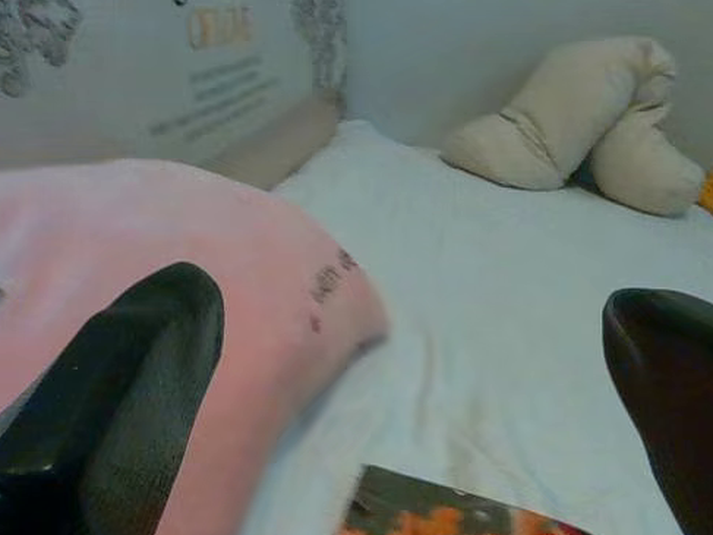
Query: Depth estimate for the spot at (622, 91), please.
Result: 1.072 m
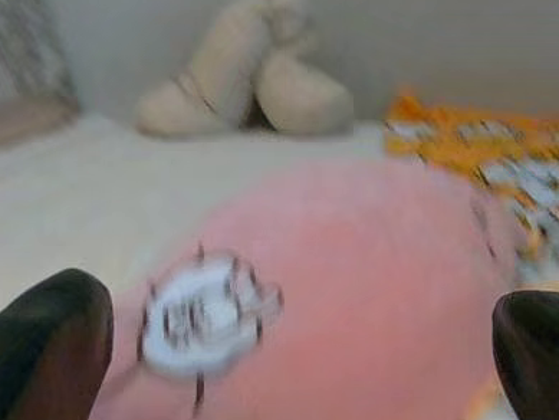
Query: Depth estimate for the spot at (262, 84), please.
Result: 1.265 m
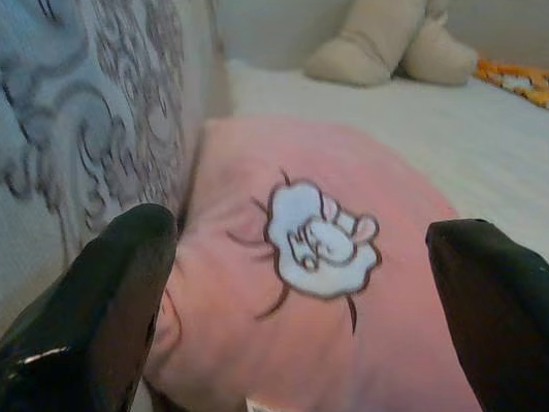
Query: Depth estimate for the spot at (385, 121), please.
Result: 0.905 m
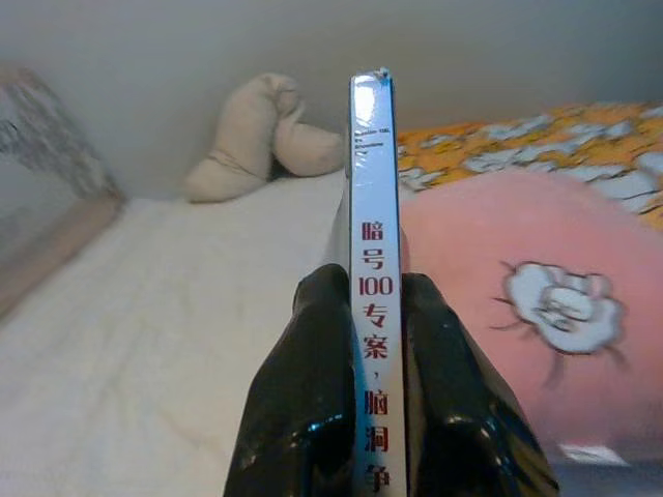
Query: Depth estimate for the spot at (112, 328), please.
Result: 0.642 m
